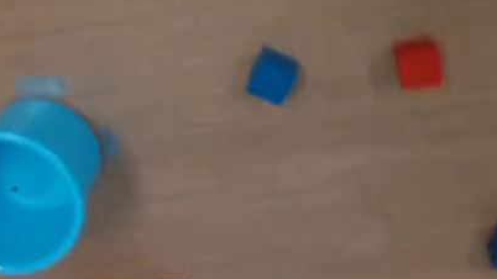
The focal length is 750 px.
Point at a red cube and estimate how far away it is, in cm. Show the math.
Pixel: (418, 57)
Edges: (396, 68), (440, 60)
Size in pixels = √((440 − 396)² + (68 − 60)²) = 45 px
Actual size ≈ 2.6 cm
Depth = focal length × actual size ÷ size in pixels = 750 × 2.6 ÷ 45 = 43.3 cm
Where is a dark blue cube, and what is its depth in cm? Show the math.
Pixel: (275, 69)
Edges: (252, 67), (293, 85)
Size in pixels = √((293 − 252)² + (85 − 67)²) = 45 px
Actual size ≈ 2.8 cm
Depth = focal length × actual size ÷ size in pixels = 750 × 2.8 ÷ 45 = 46.7 cm
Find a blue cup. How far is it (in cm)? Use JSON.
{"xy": [6, 187], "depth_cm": 54.0}
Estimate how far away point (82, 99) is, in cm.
51.9
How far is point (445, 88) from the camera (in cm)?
49.7
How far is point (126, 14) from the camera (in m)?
0.497
